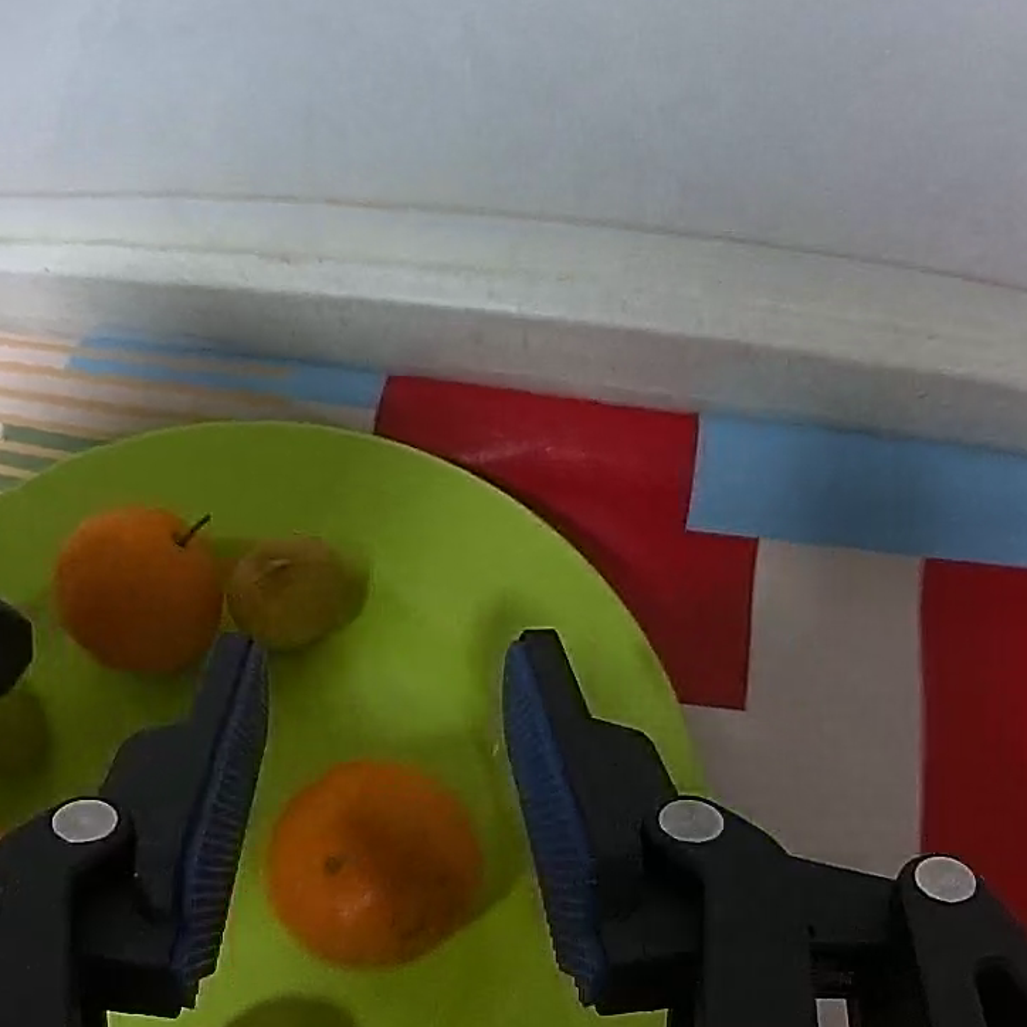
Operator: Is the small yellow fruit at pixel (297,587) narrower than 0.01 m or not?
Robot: no
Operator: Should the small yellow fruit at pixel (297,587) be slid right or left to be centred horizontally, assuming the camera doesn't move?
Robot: right
